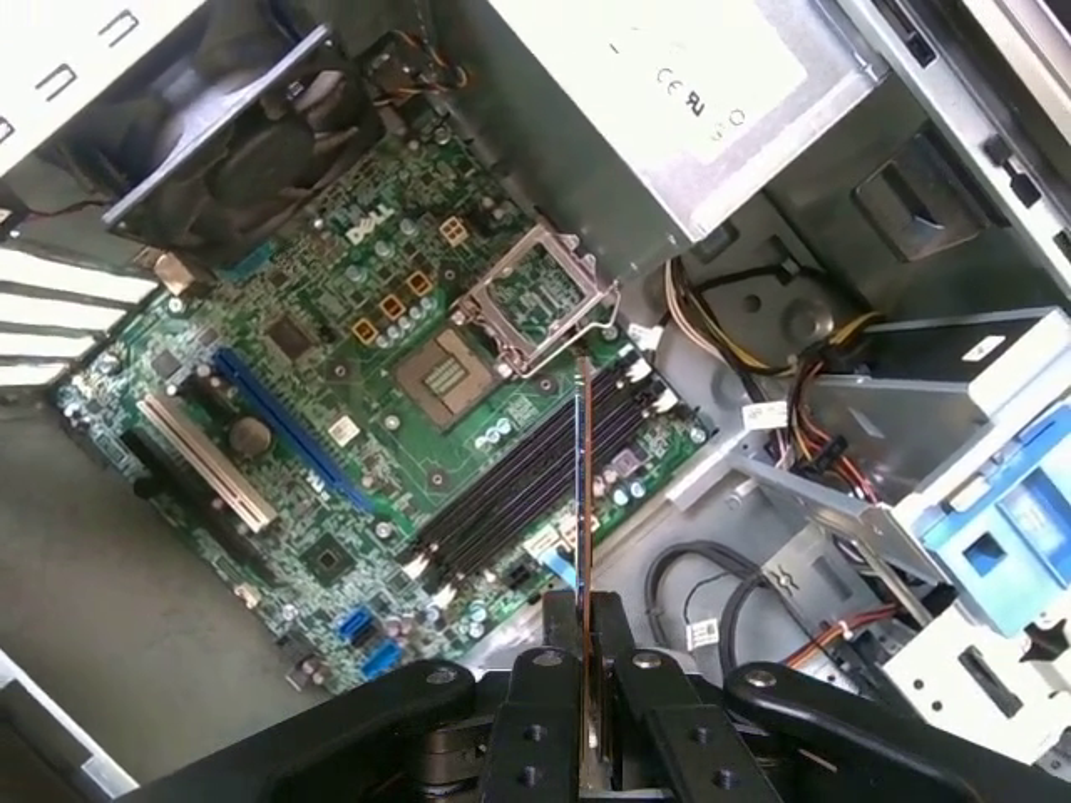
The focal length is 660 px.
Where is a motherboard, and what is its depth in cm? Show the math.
Position in the image: (343, 422)
Edge pixels: (214, 568), (576, 255)
Span in the image = √((576 - 214)² + (568 - 255)²) = 479 px
Physical span ≈ 24.5 cm
Depth = focal length × physical span / span in the image = 660 × 24.5 / 479 = 33.8 cm
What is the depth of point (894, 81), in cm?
21.0
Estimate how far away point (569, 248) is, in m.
0.316
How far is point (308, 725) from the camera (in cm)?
9.4
